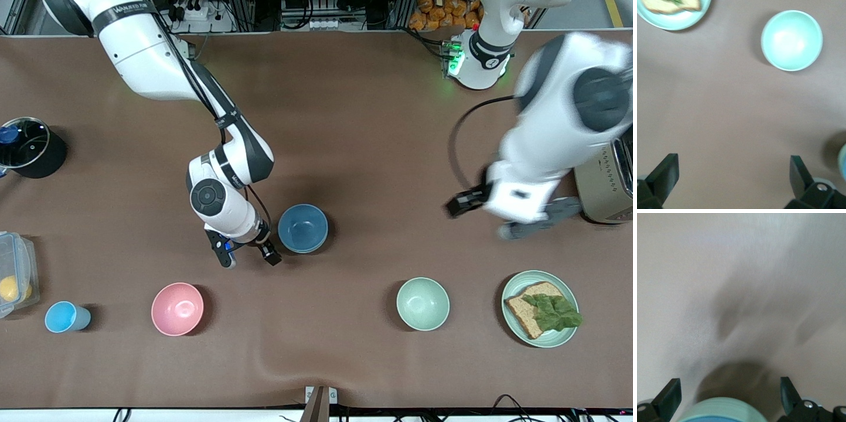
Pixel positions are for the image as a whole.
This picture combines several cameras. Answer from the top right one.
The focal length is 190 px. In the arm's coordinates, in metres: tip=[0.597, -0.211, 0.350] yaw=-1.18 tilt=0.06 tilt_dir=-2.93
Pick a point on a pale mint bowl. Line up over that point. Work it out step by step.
Pale mint bowl: pixel (792, 40)
Where the gripper would land: (744, 97)
Offset right in the picture ~ 0.124 m
Offset up in the picture ~ 0.144 m
Picture right, in the arm's axes = (cos(yaw), sin(yaw)) = (cos(-1.18), sin(-1.18)) = (0.381, -0.925)
Picture up, in the arm's axes = (-sin(yaw), cos(yaw)) = (0.925, 0.381)
Move = offset right * picture right + offset up * picture up = 0.124 * (0.381, -0.925) + 0.144 * (0.925, 0.381) = (0.180, -0.060) m
Target = tip + move = (0.597, -0.211) + (0.180, -0.060) = (0.777, -0.271) m
Length of the move = sqrt(0.180**2 + (-0.060)**2) = 0.190 m
Lined up already (within 0.02 m)? 0.190 >= 0.02, so no
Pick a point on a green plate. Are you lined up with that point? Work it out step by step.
Green plate: pixel (662, 23)
Where the gripper would land: (744, 97)
Offset right in the picture ~ -0.200 m
Offset up in the picture ~ 0.195 m
Picture right, in the arm's axes = (cos(yaw), sin(yaw)) = (cos(-1.18), sin(-1.18)) = (0.381, -0.925)
Picture up, in the arm's axes = (-sin(yaw), cos(yaw)) = (0.925, 0.381)
Move = offset right * picture right + offset up * picture up = -0.200 * (0.381, -0.925) + 0.195 * (0.925, 0.381) = (0.104, 0.259) m
Target = tip + move = (0.597, -0.211) + (0.104, 0.259) = (0.701, 0.048) m
Length of the move = sqrt(0.104**2 + 0.259**2) = 0.279 m
Lined up (within 0.02 m)? 0.279 >= 0.02, so no
